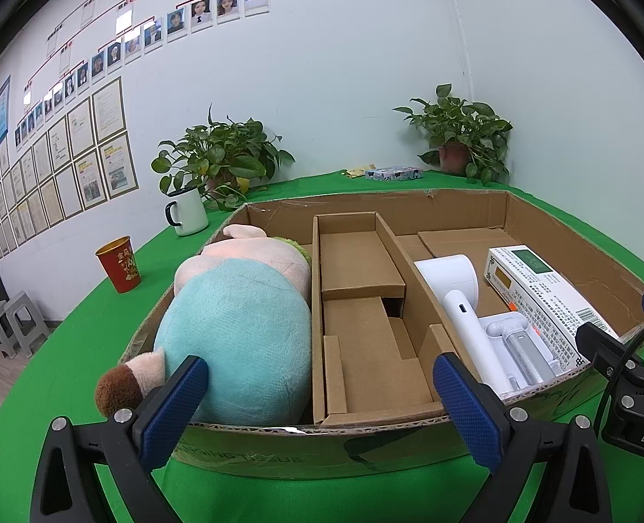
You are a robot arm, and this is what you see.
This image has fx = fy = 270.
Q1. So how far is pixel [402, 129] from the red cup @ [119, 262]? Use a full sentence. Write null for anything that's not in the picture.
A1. In the real scene, pixel [402, 129] and the red cup @ [119, 262] are separated by 124.1 centimetres, point to point.

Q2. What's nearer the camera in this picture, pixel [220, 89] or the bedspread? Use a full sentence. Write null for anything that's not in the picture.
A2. null

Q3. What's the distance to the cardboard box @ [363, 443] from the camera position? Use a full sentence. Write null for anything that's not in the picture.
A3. From the viewpoint of this photo, the cardboard box @ [363, 443] is 10.3 centimetres away.

